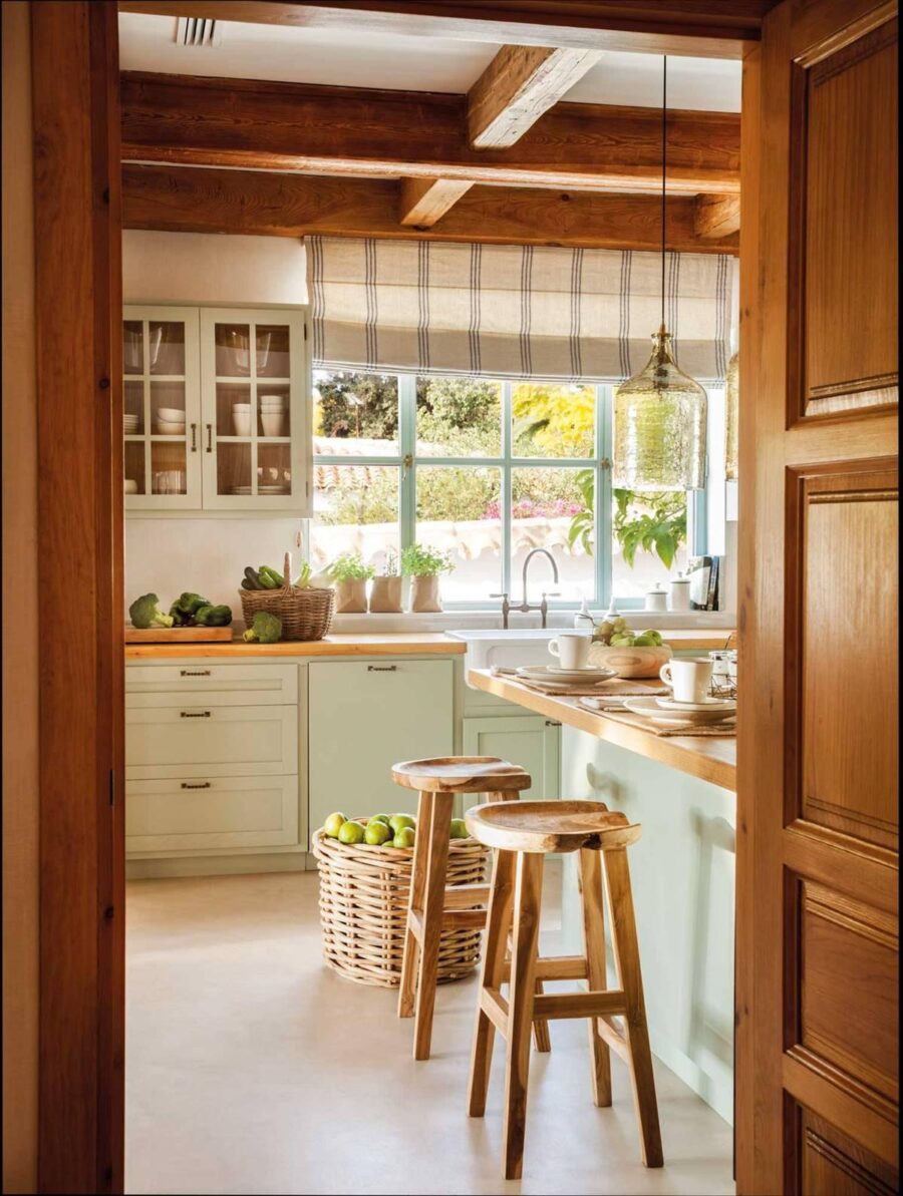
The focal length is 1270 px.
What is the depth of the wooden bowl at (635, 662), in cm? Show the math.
Edges: (589, 661), (668, 661)
Actual size ≈ 24.6 cm
Apparent size = 668 - 589 = 79 px
Distance = focal length · actual size / apparent size = 1270 · 24.6 / 79 = 395.5 cm
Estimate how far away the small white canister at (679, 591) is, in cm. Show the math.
Edges: (679, 575), (678, 611)
Actual size ≈ 17.5 cm
Apparent size = √((679 - 678)² + (611 - 575)²) = 36 px
Distance = focal length · actual size / apparent size = 1270 · 17.5 / 36 = 617.4 cm
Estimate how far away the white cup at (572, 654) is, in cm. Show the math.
Edges: (547, 647), (590, 647)
Actual size ≈ 12.7 cm
Apparent size = 590 - 547 = 43 px
Distance = focal length · actual size / apparent size = 1270 · 12.7 / 43 = 375.1 cm
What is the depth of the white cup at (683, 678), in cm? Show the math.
Edges: (660, 678), (711, 678)
Actual size ≈ 12.5 cm
Apparent size = 711 - 660 = 51 px
Distance = focal length · actual size / apparent size = 1270 · 12.5 / 51 = 311.3 cm
